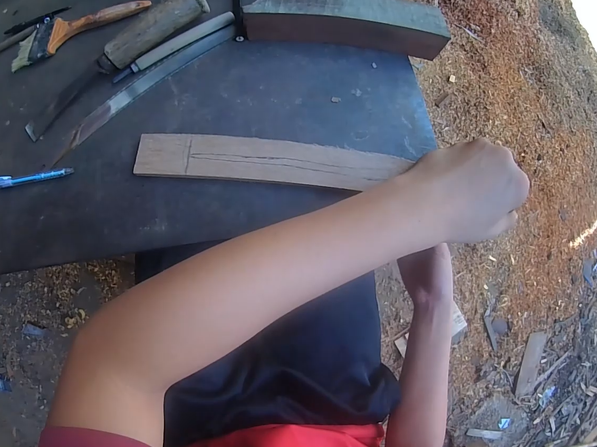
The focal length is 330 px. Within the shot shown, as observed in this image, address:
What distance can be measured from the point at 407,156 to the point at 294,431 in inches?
12.80

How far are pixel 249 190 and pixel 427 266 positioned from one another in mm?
281

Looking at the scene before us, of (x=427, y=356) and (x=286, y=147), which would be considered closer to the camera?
(x=286, y=147)

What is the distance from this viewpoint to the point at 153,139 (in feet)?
0.777

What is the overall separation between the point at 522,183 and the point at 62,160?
1.268ft

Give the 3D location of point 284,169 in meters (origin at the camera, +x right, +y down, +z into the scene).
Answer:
(-0.010, -0.041, 0.245)

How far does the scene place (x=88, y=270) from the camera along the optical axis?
0.885m

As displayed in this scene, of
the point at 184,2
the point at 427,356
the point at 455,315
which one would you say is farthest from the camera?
the point at 455,315

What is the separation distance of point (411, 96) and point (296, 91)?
0.358 feet

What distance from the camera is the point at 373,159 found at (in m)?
0.253

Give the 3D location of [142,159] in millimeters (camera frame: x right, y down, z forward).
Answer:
(-122, -54, 234)

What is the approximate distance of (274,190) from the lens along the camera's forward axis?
25.2cm

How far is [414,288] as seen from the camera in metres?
0.436

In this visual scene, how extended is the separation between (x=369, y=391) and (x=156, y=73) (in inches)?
17.08

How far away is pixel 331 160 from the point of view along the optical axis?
250 mm

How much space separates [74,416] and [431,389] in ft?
1.358

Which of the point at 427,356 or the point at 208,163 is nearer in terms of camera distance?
the point at 208,163

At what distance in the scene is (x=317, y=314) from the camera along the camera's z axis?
37.4 centimetres

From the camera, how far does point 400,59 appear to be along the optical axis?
0.284m

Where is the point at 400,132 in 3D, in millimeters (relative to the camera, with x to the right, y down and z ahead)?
(92, -82, 272)

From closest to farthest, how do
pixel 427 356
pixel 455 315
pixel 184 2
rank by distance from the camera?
pixel 184 2 → pixel 427 356 → pixel 455 315

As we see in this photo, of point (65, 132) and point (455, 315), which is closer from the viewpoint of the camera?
point (65, 132)

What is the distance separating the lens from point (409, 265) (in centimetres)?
44.4
